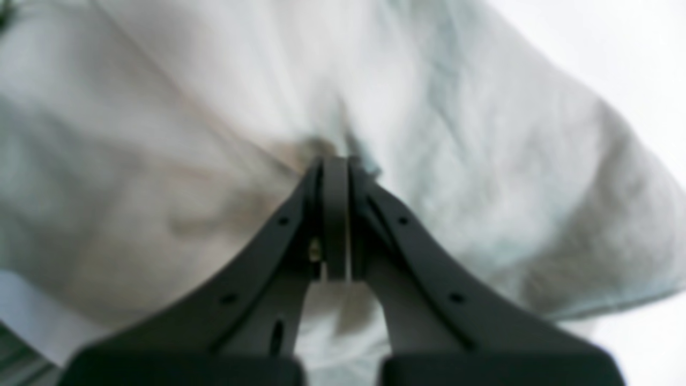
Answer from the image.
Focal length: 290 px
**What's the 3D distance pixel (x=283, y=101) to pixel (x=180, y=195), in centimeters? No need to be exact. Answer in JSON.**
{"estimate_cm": 6}

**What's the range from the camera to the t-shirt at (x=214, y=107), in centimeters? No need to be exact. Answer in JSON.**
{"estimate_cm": 13}

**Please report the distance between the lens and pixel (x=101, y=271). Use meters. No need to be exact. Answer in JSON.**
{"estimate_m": 0.14}

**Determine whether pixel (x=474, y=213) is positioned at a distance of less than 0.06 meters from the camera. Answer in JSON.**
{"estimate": false}

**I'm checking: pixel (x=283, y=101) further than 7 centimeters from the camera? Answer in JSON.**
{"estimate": true}

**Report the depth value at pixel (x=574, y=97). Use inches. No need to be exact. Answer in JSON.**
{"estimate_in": 5}

